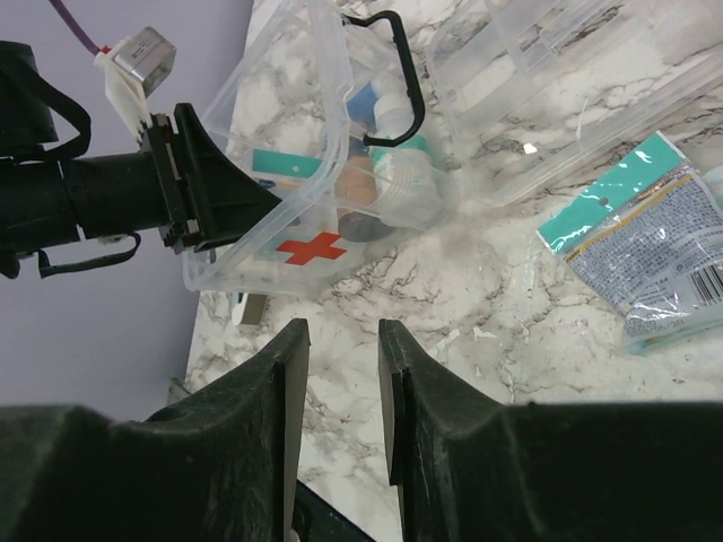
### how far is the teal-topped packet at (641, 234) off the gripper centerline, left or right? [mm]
143 to the right

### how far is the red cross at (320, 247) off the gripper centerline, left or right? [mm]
25 to the left

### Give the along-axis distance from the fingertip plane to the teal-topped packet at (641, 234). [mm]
68

